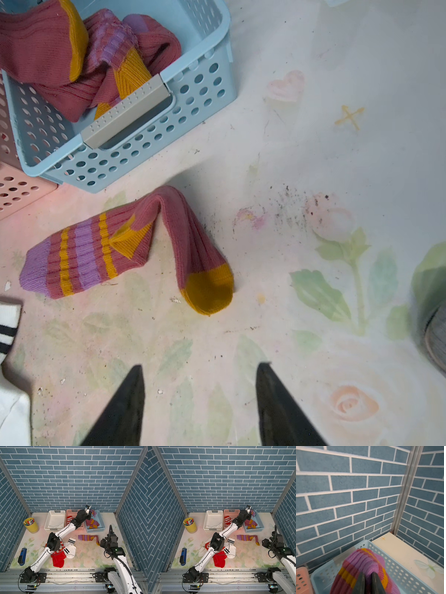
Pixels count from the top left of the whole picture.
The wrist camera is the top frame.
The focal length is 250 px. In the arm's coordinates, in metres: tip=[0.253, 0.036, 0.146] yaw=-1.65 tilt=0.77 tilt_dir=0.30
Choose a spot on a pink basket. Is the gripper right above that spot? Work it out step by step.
Pink basket: pixel (4, 189)
Going straight down, the gripper lands at: (246, 329)
Gap right in the image ~ -0.262 m
Gap up in the image ~ 0.135 m
Image right, in the arm's axes = (cos(yaw), sin(yaw)) = (cos(-1.65), sin(-1.65)) = (-0.079, -0.997)
Image up, in the arm's axes = (-sin(yaw), cos(yaw)) = (0.997, -0.079)
Move = gap right * image right + gap up * image up = -0.262 * (-0.079, -0.997) + 0.135 * (0.997, -0.079) = (0.155, 0.251) m
Target = tip + move = (0.253, 0.036) + (0.155, 0.251) = (0.408, 0.287) m
Distance to move = sqrt(0.155**2 + 0.251**2) = 0.295 m
Lined up (within 0.02 m)? 0.295 >= 0.02, so no
